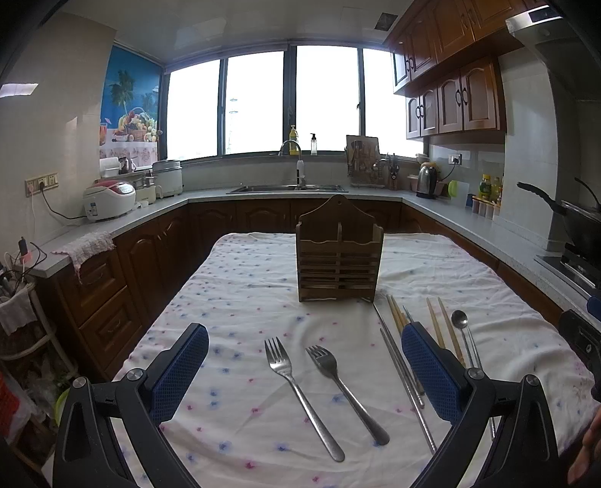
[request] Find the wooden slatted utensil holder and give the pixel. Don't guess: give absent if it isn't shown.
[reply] 339,252
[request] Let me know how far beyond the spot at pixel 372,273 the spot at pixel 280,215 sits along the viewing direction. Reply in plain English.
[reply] Close to 1.083m.
